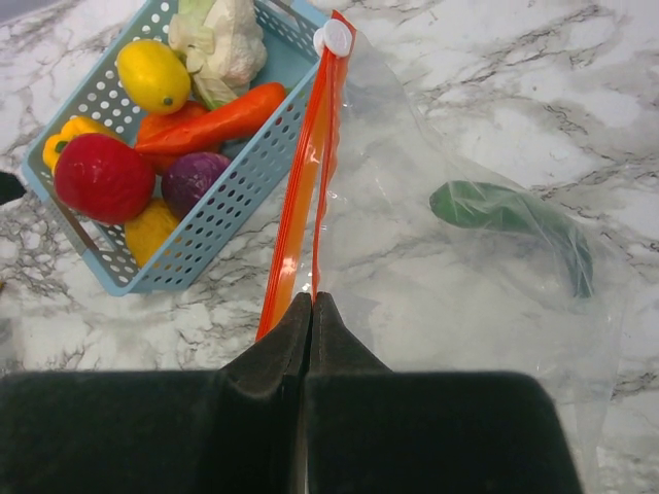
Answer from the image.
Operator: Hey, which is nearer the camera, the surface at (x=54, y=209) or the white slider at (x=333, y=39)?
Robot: Of the two, the surface at (x=54, y=209) and the white slider at (x=333, y=39), the one nearest the camera is the white slider at (x=333, y=39).
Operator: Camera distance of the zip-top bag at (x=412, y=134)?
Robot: The depth of the zip-top bag at (x=412, y=134) is 37.7 cm.
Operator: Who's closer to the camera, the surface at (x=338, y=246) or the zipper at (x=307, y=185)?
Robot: In the depth comparison of the surface at (x=338, y=246) and the zipper at (x=307, y=185), the closer one is the zipper at (x=307, y=185).
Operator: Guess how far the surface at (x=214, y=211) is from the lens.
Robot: The surface at (x=214, y=211) lies at roughly 35.7 cm from the camera.
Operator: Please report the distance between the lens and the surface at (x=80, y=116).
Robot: The surface at (x=80, y=116) sits 40.8 cm from the camera.
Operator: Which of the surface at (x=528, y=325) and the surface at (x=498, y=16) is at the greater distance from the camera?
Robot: Looking at the surface at (x=528, y=325) and the surface at (x=498, y=16), the one further back is the surface at (x=498, y=16).
